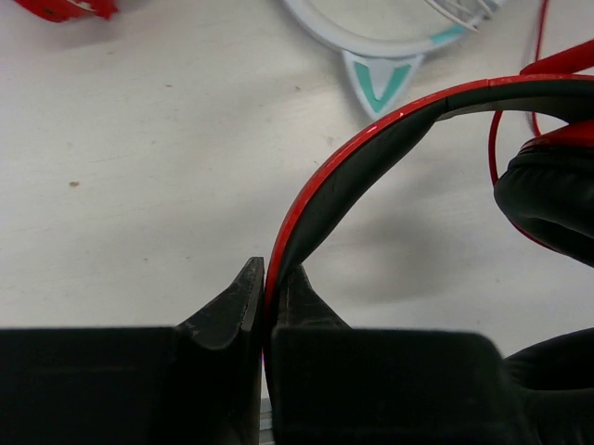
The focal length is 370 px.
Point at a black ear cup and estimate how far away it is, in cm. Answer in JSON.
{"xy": [545, 189], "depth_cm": 12.4}
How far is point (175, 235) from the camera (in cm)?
28.8
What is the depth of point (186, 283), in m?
0.295
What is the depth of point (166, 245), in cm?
28.9
